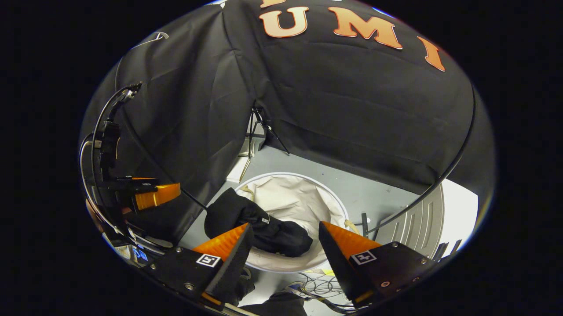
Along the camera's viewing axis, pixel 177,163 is 830 millimeters out.
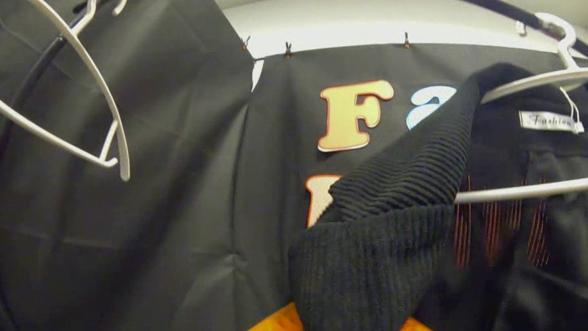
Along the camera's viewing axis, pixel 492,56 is 791 millimeters out.
